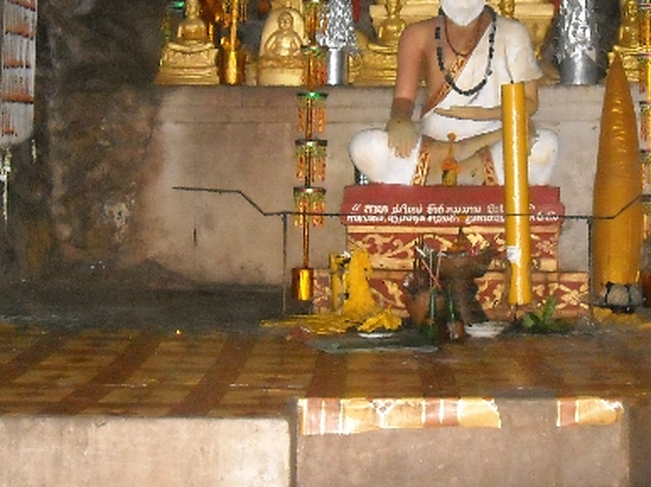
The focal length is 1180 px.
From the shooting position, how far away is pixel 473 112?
17.2 ft

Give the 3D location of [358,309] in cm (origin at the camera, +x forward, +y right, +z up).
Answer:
(476, 13, -26)

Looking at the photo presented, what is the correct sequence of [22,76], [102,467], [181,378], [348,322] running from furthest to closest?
[22,76], [348,322], [181,378], [102,467]

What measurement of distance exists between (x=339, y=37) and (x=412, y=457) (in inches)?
132

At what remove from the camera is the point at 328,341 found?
4.35 meters

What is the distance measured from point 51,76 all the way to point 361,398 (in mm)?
3658

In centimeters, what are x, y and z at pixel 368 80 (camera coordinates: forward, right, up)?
(629, 23, 88)

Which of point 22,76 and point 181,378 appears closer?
point 181,378

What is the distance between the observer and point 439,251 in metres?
4.58

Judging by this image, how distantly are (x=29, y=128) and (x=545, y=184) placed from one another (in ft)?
8.56

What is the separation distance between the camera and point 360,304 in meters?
4.77

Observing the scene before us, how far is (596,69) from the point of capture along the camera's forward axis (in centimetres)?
608

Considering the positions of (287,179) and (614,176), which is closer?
(614,176)

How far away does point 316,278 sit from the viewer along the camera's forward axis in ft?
16.6

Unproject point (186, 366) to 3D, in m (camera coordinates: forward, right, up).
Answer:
(3.97, -0.45, -0.40)

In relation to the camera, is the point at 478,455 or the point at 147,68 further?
the point at 147,68

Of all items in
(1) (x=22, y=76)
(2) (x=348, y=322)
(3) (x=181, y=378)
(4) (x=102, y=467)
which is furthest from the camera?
(1) (x=22, y=76)

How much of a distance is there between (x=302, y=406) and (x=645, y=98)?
3.07m

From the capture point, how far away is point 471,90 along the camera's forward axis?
531cm

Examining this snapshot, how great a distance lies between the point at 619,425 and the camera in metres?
3.43

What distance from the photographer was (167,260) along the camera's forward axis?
6.32 meters

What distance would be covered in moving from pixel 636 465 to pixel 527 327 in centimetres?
129

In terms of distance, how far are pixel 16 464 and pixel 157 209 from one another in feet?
10.5
